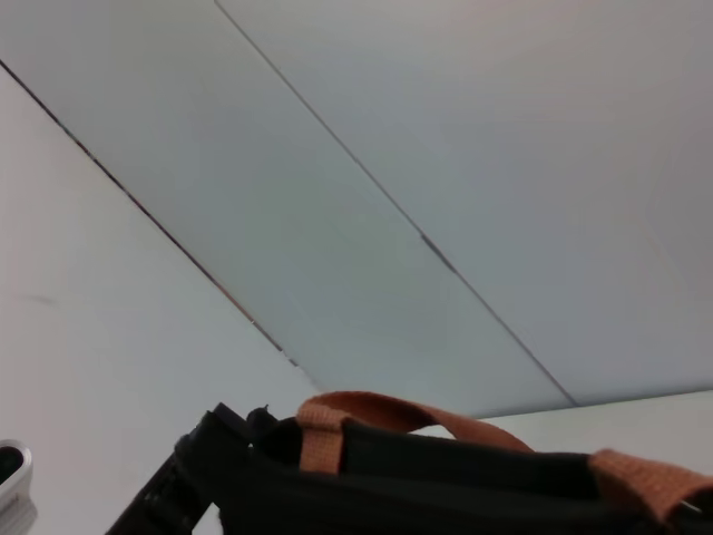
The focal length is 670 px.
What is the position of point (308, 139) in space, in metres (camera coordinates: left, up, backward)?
(0.051, 0.118, -0.618)

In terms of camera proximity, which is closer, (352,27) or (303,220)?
(352,27)

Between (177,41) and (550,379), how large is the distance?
0.480 metres

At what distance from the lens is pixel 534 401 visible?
688mm

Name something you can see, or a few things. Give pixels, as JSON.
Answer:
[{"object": "strap", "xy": [368, 407]}]

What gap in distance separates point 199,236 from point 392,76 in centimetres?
44.9

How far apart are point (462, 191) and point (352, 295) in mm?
244

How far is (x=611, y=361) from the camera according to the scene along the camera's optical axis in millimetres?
586

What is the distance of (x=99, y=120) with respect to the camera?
82.7 centimetres

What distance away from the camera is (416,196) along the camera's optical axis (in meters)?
0.583

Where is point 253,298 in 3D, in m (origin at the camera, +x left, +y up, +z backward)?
(0.149, -0.039, -0.907)

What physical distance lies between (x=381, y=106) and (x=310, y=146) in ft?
0.354

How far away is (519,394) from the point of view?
694 millimetres

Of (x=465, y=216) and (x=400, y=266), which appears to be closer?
(x=465, y=216)

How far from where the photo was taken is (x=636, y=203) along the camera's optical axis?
0.465 meters

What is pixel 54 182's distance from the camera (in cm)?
87.8

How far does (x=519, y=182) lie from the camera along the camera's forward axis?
50.8cm

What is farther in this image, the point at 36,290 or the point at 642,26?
the point at 36,290
